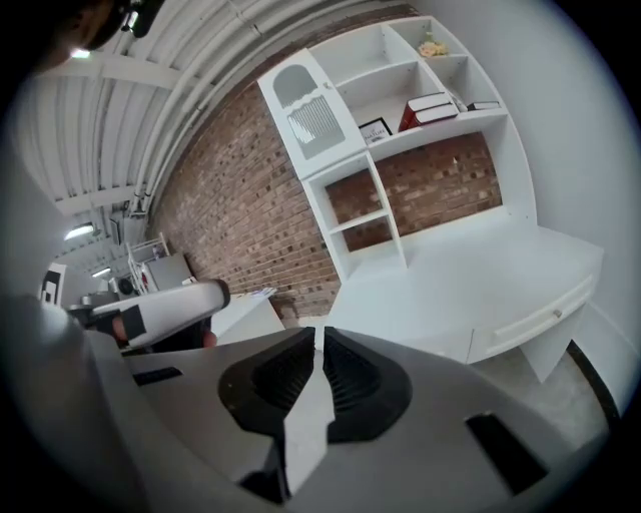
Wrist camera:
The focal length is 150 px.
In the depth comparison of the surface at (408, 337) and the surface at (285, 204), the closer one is the surface at (408, 337).
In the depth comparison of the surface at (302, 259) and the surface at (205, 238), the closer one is the surface at (302, 259).
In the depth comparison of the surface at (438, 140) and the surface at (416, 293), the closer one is the surface at (416, 293).
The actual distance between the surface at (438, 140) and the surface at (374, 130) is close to 372 millimetres.
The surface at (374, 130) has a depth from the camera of 611 millimetres.
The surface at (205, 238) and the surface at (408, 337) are 1880 millimetres apart.
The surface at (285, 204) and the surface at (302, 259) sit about 402 millimetres from each other.
